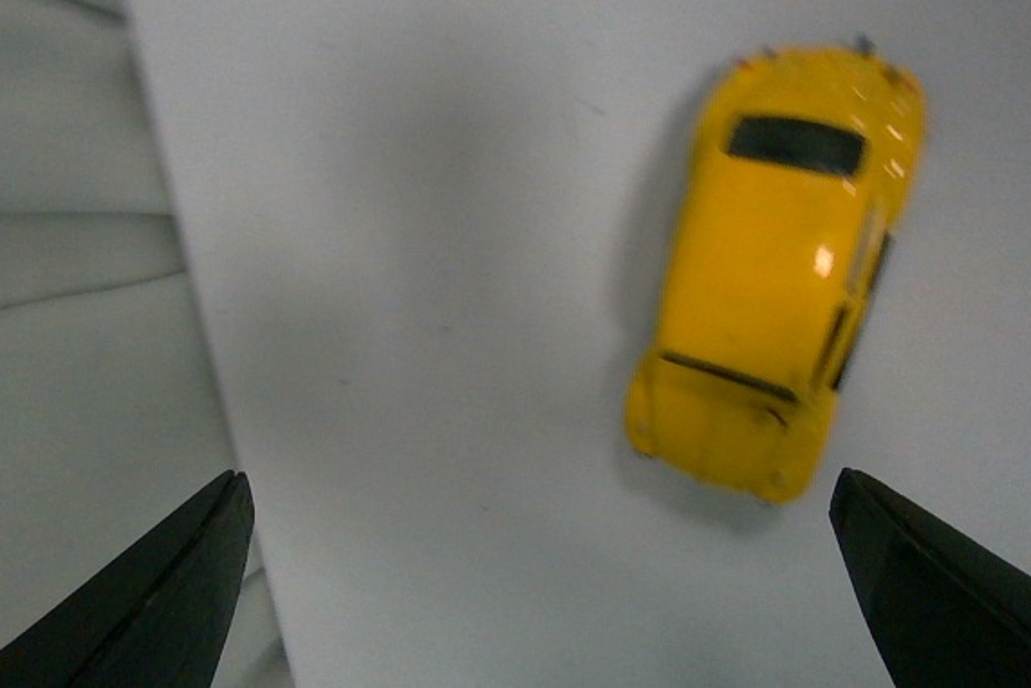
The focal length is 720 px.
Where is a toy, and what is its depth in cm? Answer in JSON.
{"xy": [809, 134], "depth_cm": 13.9}
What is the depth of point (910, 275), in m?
0.164
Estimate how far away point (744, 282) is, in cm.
14.6
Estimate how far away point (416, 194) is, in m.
0.221
